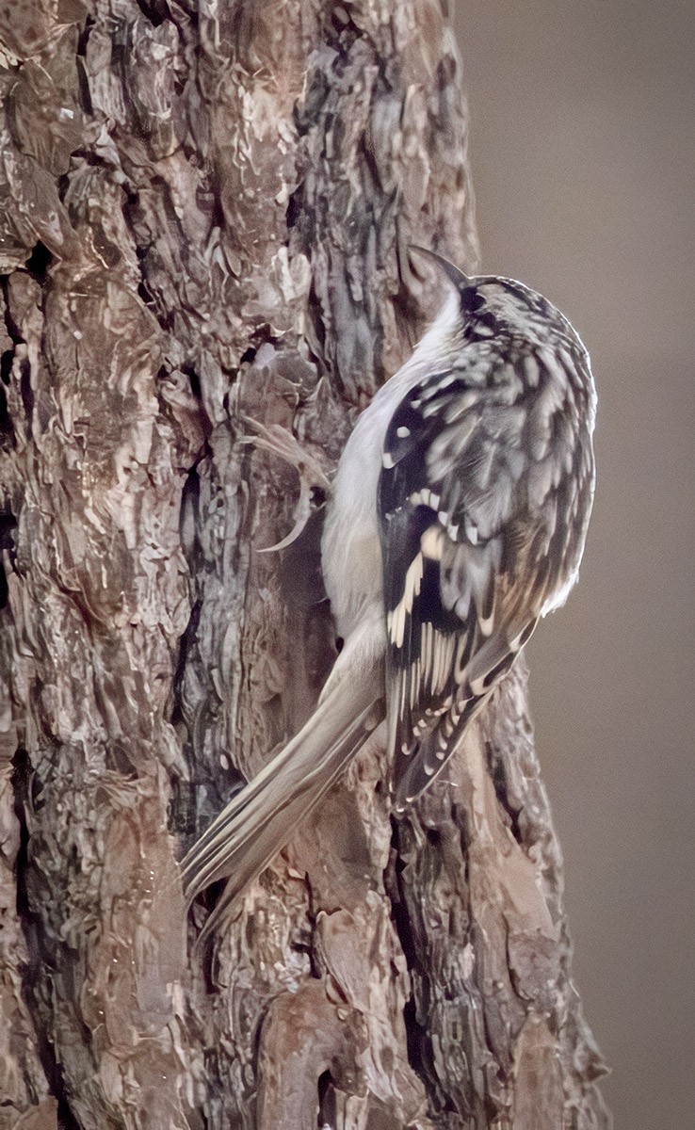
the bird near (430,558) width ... 0.036 metres
